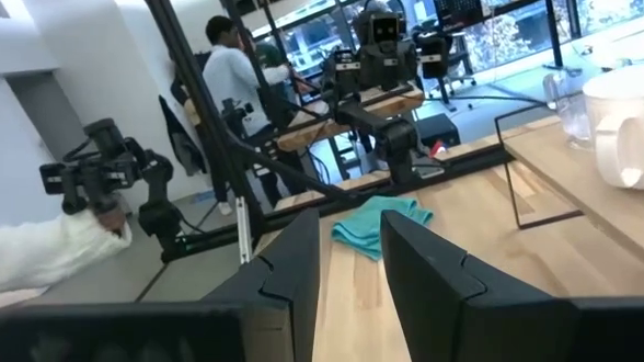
Operator: Work out how far the gripper fingertips are from the handle.
Robot: 28.1 centimetres
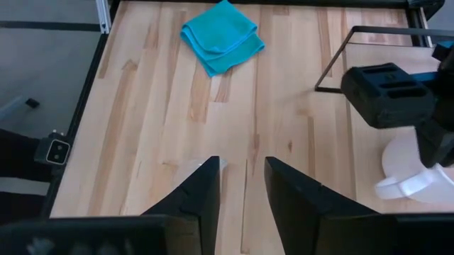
Operator: Work out how far the gripper fingertips are from the handle.
Robot: 19.7 centimetres
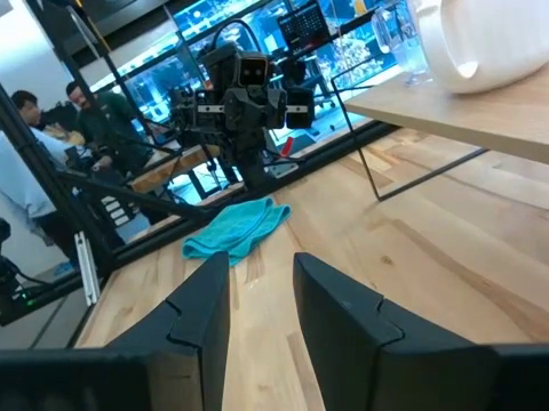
Operator: Work out how far the gripper fingertips are from the handle @ (454, 70).
Robot: 22.5 centimetres
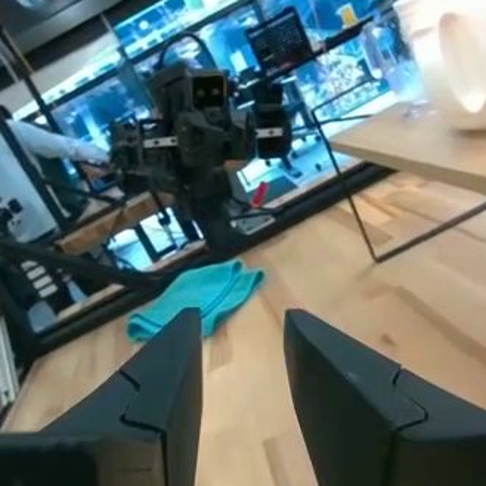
Operator: Work out how far the gripper fingertips are from the handle.
Robot: 21.8 centimetres
